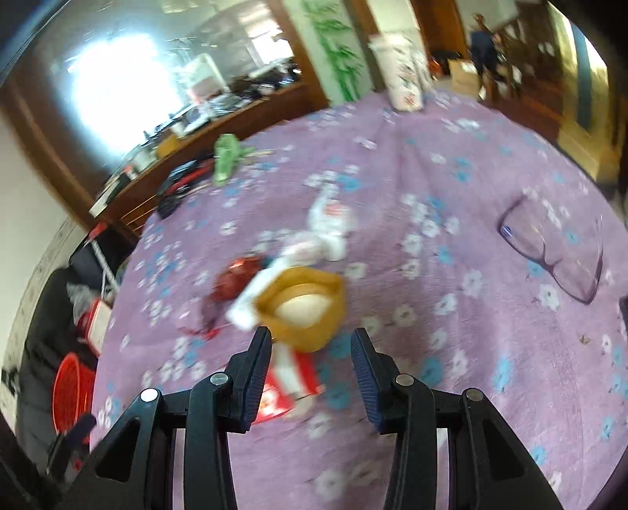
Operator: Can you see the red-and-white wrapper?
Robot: Yes
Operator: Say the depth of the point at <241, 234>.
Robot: About 13.2 inches
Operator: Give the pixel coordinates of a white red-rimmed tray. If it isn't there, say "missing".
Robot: missing
